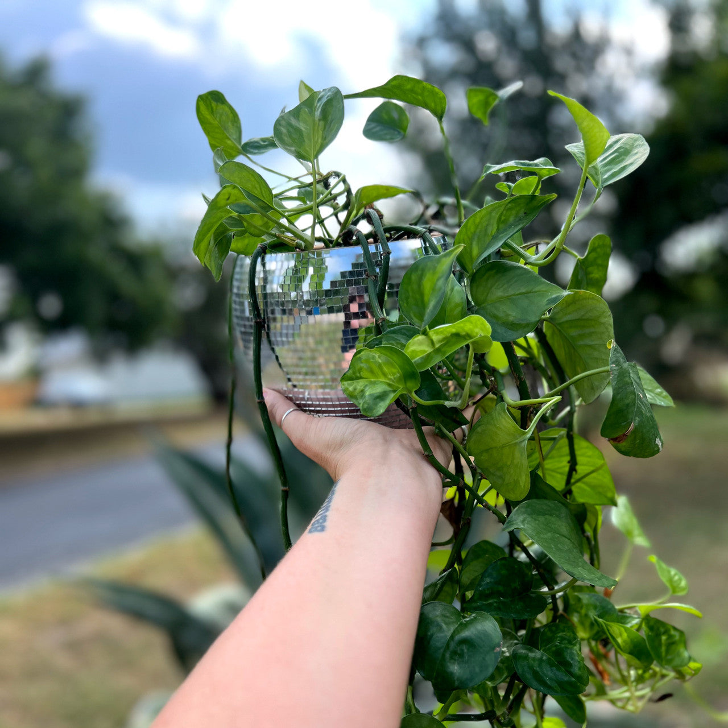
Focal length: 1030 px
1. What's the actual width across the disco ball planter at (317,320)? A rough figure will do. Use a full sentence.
The real-world width of the disco ball planter at (317,320) is close to 199 millimetres.
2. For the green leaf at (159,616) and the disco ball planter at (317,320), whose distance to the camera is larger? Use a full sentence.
In terms of distance to the camera, between the green leaf at (159,616) and the disco ball planter at (317,320) the larger belongs to the green leaf.
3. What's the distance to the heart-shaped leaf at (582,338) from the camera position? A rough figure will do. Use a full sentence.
The photo places the heart-shaped leaf at (582,338) at a depth of 869 millimetres.
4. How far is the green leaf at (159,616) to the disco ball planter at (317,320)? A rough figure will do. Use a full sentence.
The distance from the green leaf at (159,616) to the disco ball planter at (317,320) is 1870 millimetres.
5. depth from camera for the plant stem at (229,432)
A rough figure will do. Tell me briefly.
The plant stem at (229,432) sits 965 millimetres from the camera.
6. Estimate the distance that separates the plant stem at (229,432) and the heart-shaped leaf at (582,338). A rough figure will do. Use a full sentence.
The Euclidean distance from the plant stem at (229,432) to the heart-shaped leaf at (582,338) measures 337 millimetres.
